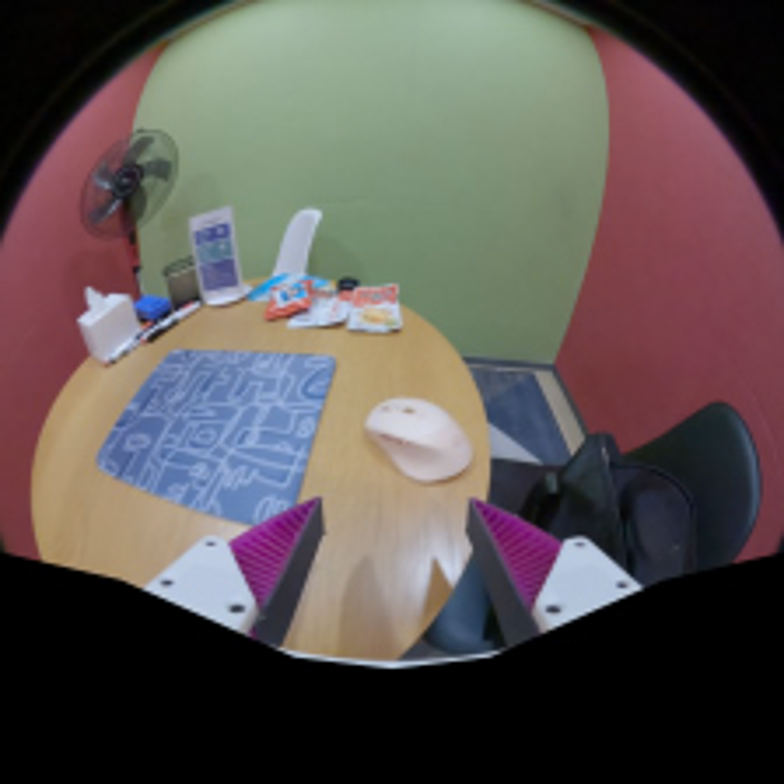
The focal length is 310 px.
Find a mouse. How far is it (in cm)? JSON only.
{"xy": [421, 439], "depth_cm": 27.5}
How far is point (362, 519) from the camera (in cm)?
25.0
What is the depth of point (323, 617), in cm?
18.1
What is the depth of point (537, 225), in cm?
111.1
